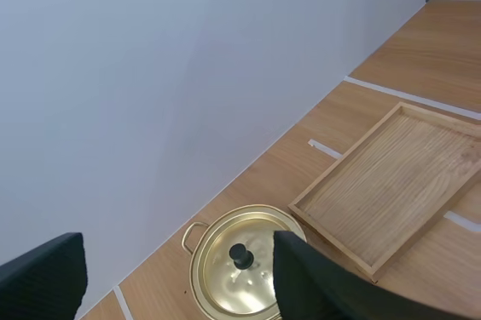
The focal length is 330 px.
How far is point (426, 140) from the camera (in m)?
0.496
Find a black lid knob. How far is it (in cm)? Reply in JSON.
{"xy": [243, 257], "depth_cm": 41.9}
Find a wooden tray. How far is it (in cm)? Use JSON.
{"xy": [383, 195], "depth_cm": 47.6}
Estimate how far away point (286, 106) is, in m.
0.637
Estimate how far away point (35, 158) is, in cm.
43.8
